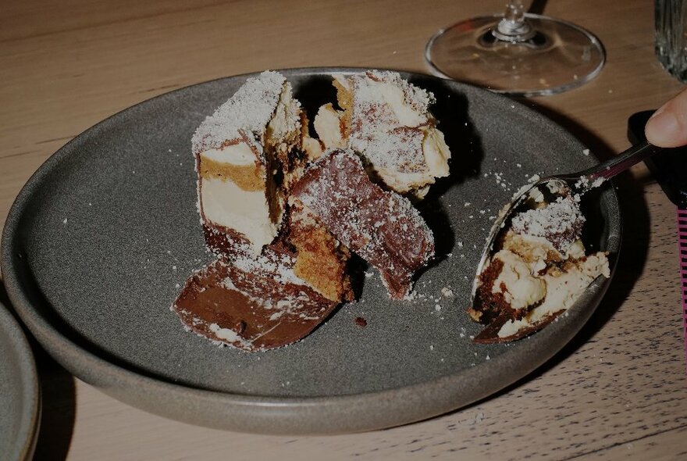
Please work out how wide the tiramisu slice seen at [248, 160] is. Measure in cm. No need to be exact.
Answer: approximately 3 cm
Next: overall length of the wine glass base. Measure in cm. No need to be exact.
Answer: approximately 8 cm
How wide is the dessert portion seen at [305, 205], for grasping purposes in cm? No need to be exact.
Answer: approximately 10 cm
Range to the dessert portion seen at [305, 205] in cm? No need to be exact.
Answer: approximately 32 cm
